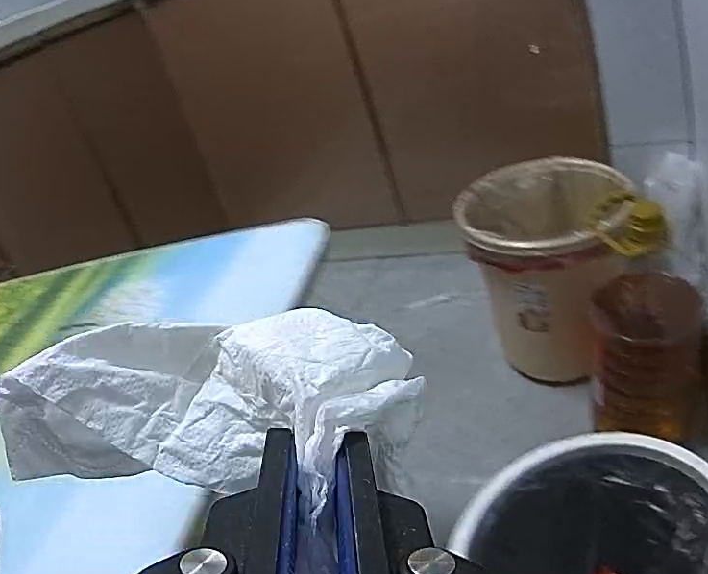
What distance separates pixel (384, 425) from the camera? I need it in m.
Estimated at 0.126 metres.
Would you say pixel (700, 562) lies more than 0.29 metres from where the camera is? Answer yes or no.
yes
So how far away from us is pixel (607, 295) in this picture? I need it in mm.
Close to 706 millimetres.
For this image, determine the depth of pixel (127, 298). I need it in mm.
Pixel (127, 298) sits about 535 millimetres away.
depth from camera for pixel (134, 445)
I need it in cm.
Pixel (134, 445) sits about 14.1 centimetres away.
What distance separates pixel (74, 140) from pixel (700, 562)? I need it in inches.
It comes to 45.5 inches.
